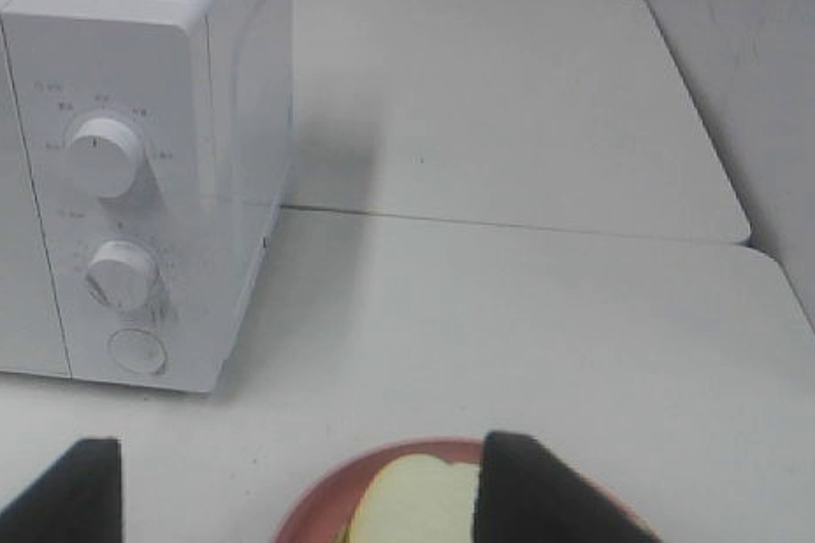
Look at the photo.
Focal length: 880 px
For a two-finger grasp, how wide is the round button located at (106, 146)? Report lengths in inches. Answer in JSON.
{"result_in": 1.4}
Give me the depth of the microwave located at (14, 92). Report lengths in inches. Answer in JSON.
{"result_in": 17.3}
